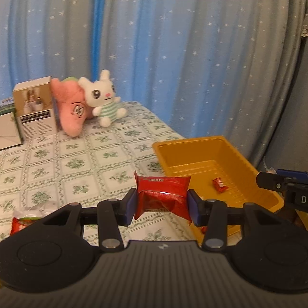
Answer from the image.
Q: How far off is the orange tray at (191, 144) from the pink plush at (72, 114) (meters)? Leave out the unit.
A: 0.387
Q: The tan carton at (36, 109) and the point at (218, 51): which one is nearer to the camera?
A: tan carton at (36, 109)
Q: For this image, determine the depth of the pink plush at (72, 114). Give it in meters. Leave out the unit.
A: 0.530
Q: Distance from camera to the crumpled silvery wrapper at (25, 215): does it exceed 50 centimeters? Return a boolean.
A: False
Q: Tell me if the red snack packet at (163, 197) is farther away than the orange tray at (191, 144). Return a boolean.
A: False
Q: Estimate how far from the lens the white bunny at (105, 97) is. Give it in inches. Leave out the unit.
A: 21.5
